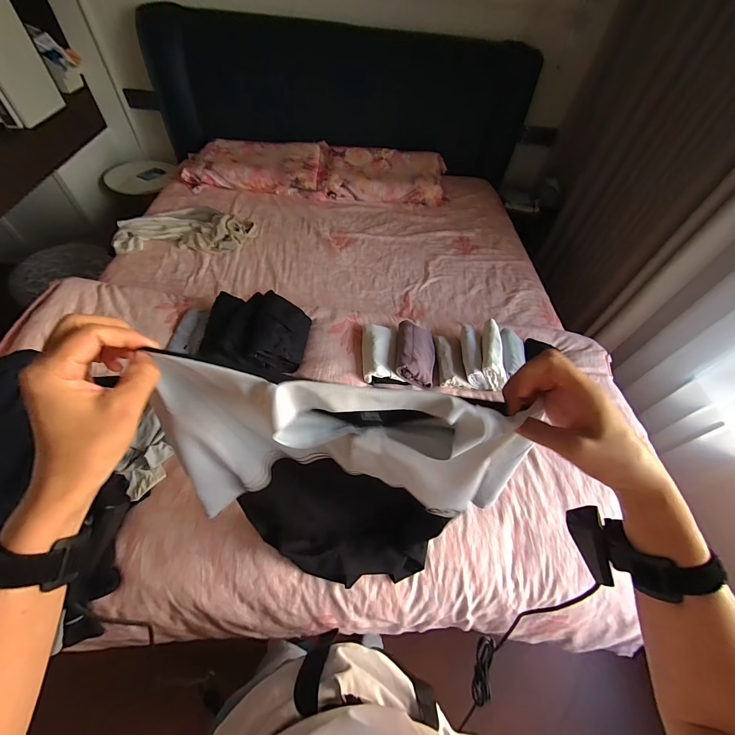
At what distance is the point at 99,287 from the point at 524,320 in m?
1.527

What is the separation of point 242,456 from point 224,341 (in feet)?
1.988

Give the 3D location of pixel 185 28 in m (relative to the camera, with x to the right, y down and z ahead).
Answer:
(-0.933, -1.740, 1.701)

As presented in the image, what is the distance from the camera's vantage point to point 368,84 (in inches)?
84.47

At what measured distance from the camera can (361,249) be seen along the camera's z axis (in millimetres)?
1509

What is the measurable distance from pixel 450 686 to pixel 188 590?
105.3cm

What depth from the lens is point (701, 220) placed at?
1159mm

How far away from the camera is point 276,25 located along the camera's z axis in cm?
189.4

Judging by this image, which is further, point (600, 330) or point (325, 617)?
point (600, 330)

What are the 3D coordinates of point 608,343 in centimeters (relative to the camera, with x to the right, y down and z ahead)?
(118.2, -11.5, 162.3)

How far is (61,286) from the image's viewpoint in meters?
1.037

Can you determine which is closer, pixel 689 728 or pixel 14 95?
pixel 689 728

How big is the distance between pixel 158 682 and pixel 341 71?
308.2 centimetres

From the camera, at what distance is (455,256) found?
1535 mm

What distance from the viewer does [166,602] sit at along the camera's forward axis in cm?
69.3

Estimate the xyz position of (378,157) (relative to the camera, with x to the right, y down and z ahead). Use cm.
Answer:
(6.1, -121.3, 191.0)

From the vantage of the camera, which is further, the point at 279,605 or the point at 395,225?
the point at 395,225

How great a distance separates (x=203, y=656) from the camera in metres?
1.040

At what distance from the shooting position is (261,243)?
146.9 centimetres

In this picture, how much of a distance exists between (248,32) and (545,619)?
2.933 meters

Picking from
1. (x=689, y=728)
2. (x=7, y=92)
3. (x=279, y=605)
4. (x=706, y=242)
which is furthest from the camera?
(x=7, y=92)

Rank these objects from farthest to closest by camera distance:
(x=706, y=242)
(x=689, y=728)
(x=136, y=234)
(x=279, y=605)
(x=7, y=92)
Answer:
(x=7, y=92) > (x=136, y=234) > (x=706, y=242) > (x=279, y=605) > (x=689, y=728)

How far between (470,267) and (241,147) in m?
1.460
